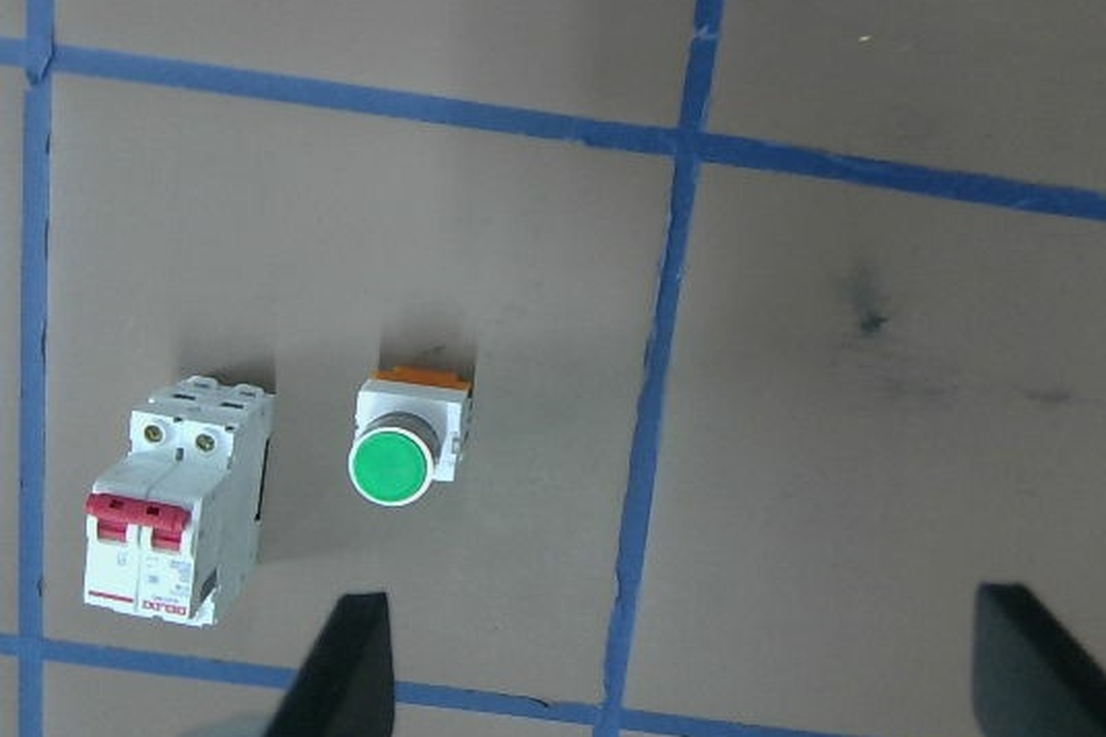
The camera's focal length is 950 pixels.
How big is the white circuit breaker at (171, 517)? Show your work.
Actual size ≈ 8.8 cm
Opposite edges: (159, 620), (190, 376)
Size in the image = sqrt((190 - 159)^2 + (620 - 376)^2) = 246 px
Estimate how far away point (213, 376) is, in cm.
36.6
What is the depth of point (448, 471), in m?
0.336
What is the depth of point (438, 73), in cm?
34.5
